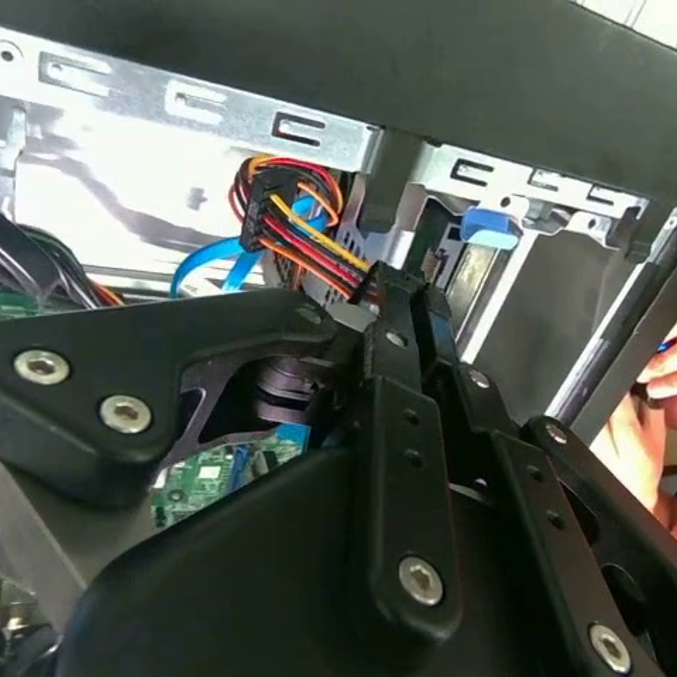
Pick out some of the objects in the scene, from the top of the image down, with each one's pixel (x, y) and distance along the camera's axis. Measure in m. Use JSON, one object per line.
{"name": "multicolored wire bundle", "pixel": [287, 233], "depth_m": 0.158}
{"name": "blue flat cable", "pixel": [224, 248], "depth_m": 0.186}
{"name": "green circuit board", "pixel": [186, 488], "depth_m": 0.399}

